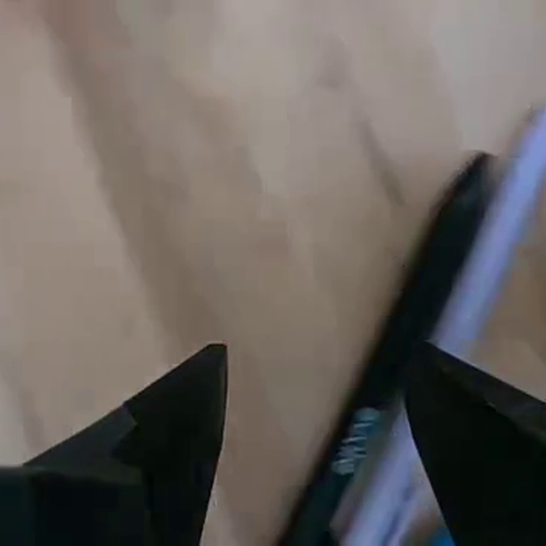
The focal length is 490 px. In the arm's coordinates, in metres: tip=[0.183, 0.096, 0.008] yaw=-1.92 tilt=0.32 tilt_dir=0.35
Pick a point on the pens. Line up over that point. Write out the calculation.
Pens: pixel (417, 328)
Where the gripper would land: (323, 339)
Offset right in the picture: about 0.023 m
Offset up in the picture: about 0.004 m
Picture right, in the arm's axes = (cos(yaw), sin(yaw)) = (cos(-1.92), sin(-1.92)) = (-0.342, -0.940)
Picture up, in the arm's axes = (-sin(yaw), cos(yaw)) = (0.940, -0.342)
Move = offset right * picture right + offset up * picture up = 0.023 * (-0.342, -0.940) + 0.004 * (0.940, -0.342) = (-0.004, -0.023) m
New position = tip + move = (0.183, 0.096) + (-0.004, -0.023) = (0.179, 0.073) m
Distance to move = sqrt((-0.004)^2 + (-0.023)^2) = 0.023 m
Lined up before the move (within 0.02 m)? 0.023 >= 0.02, so no
